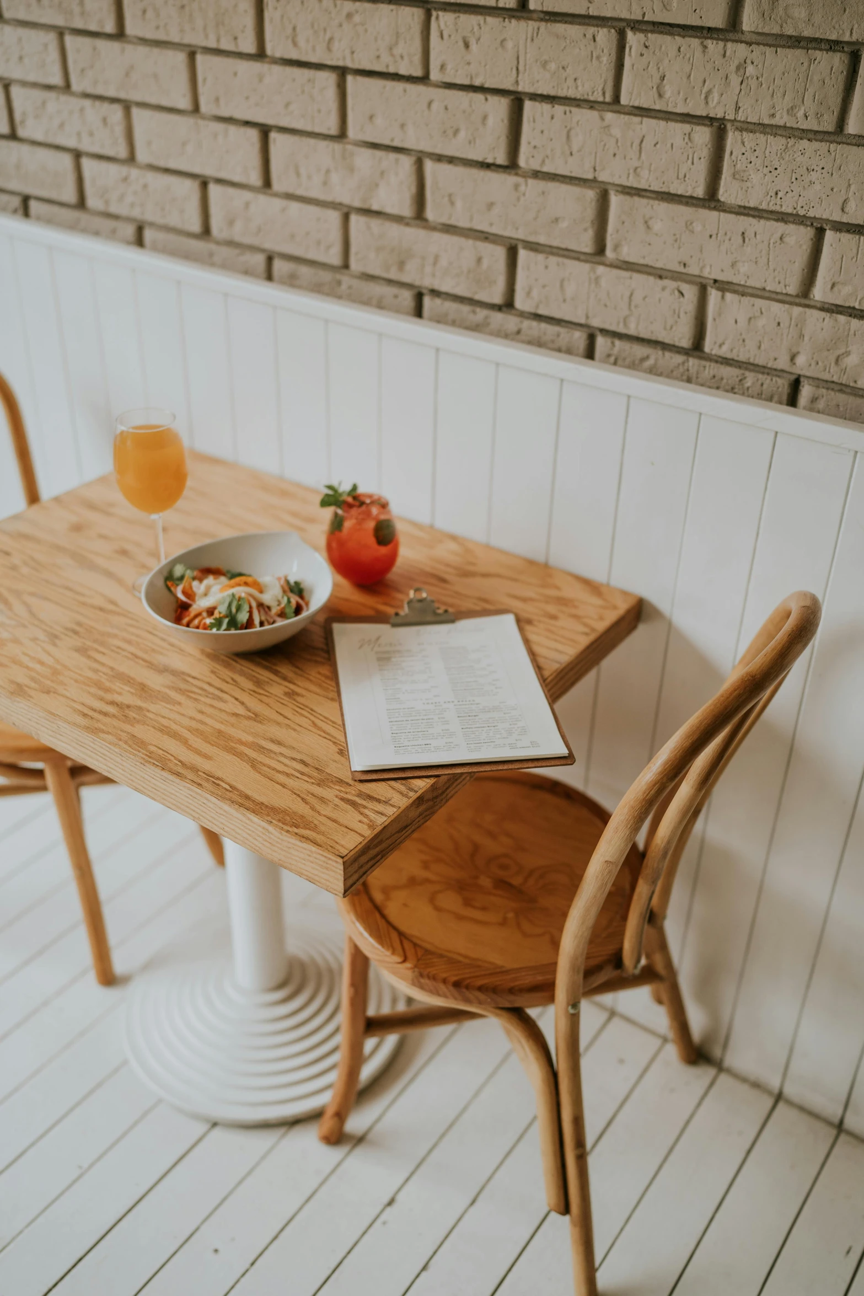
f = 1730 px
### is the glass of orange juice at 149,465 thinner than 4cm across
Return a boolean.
False

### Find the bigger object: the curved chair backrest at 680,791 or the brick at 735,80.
The curved chair backrest.

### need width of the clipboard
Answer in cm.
About 25cm.

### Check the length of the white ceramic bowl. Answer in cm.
About 20cm.

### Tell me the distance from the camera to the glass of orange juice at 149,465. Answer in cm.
About 186cm.

